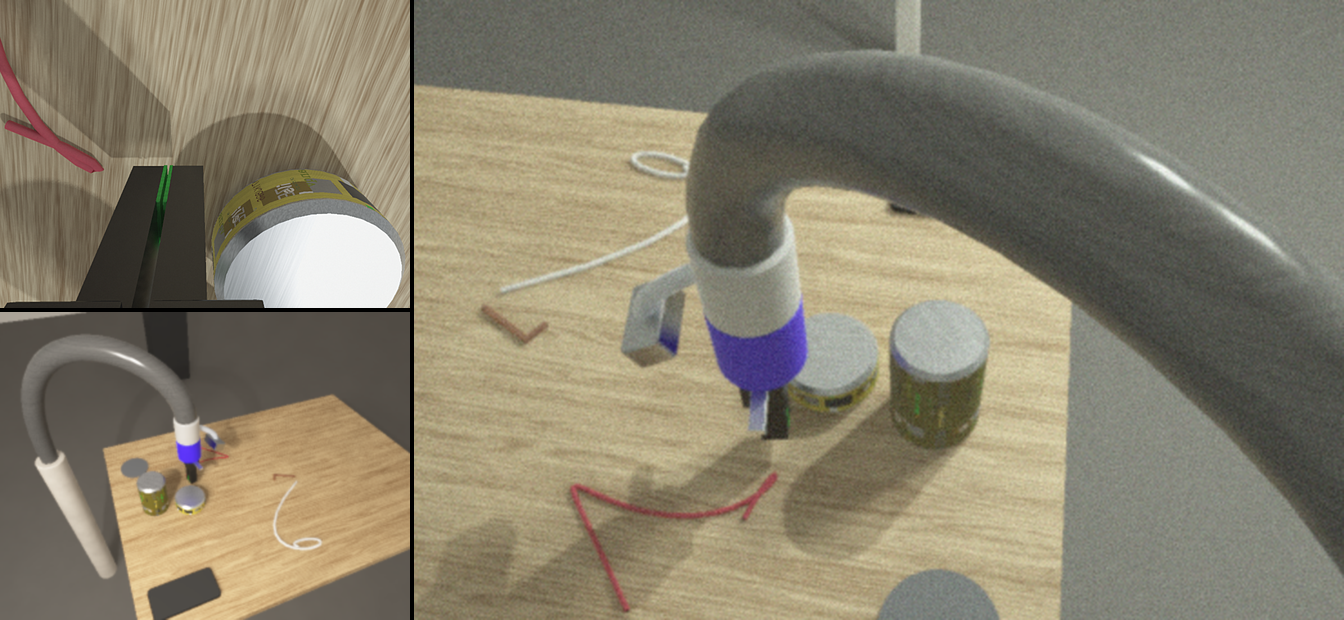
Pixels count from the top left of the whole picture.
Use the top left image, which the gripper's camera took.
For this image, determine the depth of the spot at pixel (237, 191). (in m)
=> Looks like 0.153 meters.
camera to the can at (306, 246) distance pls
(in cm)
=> Roughly 12.3 centimeters from the viewpoint.
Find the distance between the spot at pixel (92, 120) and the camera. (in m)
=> I'd say 0.136 meters.
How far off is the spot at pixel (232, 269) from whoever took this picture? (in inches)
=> It's about 5.0 inches away.
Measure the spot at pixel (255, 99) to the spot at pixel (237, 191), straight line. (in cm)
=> Close to 4.7 centimeters.
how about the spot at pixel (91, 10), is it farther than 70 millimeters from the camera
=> yes
